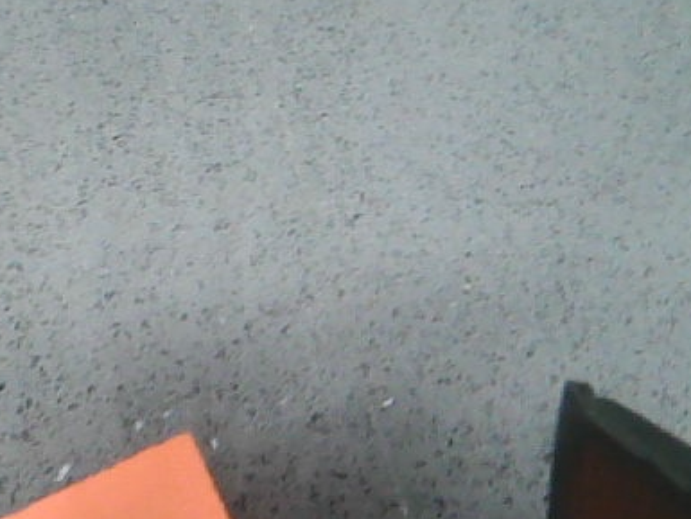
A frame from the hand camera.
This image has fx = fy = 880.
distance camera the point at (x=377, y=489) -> Estimated at 26.6 centimeters.
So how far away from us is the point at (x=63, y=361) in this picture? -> I'd estimate 26.5 centimeters.
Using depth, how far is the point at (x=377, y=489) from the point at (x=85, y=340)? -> My estimate is 10.0 centimeters.
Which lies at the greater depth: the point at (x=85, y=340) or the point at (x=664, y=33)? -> I think the point at (x=664, y=33).
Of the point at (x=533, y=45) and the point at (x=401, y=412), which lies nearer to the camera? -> The point at (x=401, y=412) is nearer.
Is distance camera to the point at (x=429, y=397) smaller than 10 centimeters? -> no
